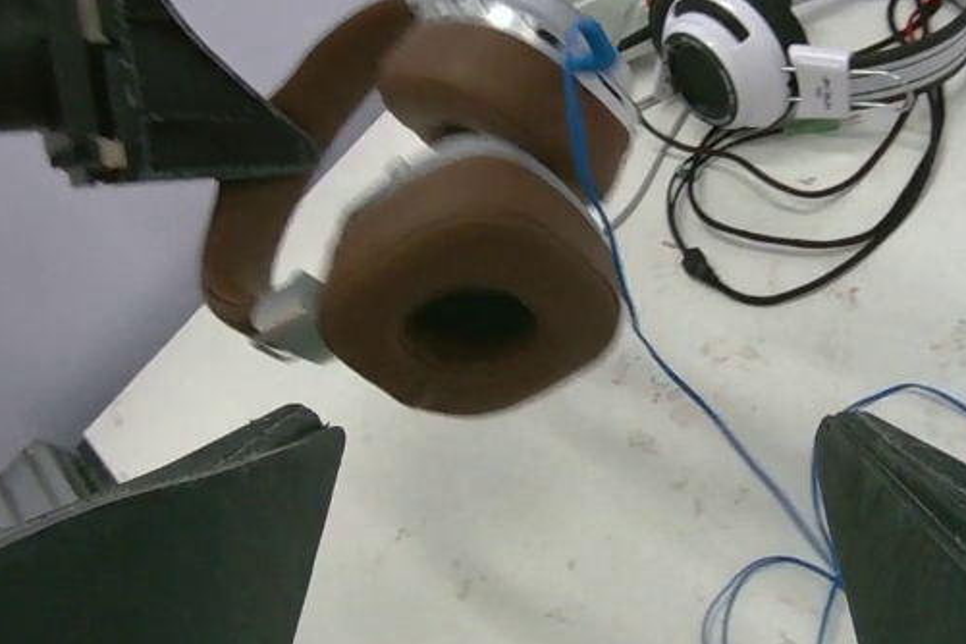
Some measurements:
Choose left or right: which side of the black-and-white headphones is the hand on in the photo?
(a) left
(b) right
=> (a) left
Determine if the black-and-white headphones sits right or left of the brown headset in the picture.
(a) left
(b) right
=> (b) right
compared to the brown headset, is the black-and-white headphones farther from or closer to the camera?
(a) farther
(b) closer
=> (a) farther
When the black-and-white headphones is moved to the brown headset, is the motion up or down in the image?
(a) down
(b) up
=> (a) down
